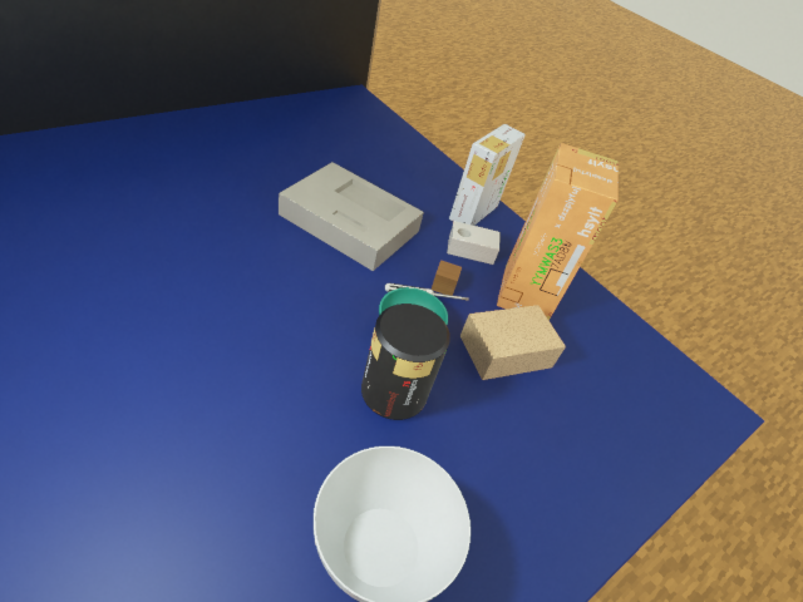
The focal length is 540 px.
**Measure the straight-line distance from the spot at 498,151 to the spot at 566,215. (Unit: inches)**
7 in.

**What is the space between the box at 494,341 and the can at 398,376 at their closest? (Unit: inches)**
3 in.

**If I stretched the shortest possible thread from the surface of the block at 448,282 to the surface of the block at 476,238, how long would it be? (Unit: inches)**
2 in.

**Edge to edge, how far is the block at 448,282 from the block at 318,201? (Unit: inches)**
3 in.

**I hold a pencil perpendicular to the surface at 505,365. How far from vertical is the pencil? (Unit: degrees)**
90°.

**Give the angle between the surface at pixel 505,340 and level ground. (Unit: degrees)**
0°.

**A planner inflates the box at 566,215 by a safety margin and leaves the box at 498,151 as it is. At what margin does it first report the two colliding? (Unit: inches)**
3 in.

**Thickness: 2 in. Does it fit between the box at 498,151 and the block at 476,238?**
No.

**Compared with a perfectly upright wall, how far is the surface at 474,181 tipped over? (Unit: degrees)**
0°.

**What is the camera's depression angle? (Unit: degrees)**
45°.

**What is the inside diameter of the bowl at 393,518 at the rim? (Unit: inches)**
5 in.

